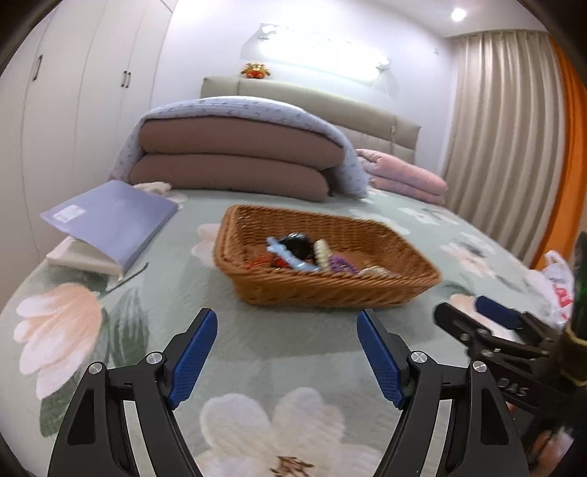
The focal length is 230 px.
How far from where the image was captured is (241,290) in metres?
0.232

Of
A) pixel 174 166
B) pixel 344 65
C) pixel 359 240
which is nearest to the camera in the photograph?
pixel 359 240

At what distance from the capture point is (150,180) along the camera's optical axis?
0.547 metres

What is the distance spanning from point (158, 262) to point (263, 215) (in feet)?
0.584

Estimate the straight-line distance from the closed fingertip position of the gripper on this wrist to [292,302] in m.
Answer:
0.121

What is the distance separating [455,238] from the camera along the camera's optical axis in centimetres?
69.6

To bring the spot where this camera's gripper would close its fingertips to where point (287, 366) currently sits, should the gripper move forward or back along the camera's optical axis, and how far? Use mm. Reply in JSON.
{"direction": "forward", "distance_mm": 57}

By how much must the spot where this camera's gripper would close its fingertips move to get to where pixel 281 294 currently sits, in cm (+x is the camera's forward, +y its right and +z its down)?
(10.1, -0.7, 0.9)

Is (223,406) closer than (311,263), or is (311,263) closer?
(223,406)

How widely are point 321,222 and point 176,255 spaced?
0.780 feet

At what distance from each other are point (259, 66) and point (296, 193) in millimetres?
1474

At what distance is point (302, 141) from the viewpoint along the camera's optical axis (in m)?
0.620

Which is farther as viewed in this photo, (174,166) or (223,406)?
(174,166)

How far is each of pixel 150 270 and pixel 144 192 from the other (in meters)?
0.248

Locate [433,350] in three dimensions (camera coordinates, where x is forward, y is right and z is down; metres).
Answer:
(0.221, 0.179, 0.123)

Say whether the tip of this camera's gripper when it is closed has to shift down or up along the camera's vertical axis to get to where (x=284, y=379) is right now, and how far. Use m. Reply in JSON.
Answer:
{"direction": "down", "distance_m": 0.077}

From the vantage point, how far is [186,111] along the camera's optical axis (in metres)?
0.500

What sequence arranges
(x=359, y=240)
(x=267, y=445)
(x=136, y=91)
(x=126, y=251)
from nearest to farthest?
(x=267, y=445) → (x=126, y=251) → (x=359, y=240) → (x=136, y=91)

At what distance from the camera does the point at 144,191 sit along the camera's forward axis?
41.5 cm

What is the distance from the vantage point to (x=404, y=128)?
160.7 cm

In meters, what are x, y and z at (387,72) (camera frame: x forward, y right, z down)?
(1.463, 0.907, -1.651)

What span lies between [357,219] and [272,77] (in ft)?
5.748

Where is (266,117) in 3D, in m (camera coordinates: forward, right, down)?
(0.571, -0.067, -0.386)

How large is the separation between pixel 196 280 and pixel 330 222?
23.4cm

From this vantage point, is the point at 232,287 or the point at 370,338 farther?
the point at 232,287

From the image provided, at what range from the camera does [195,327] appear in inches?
3.65

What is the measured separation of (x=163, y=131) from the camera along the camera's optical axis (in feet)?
1.648
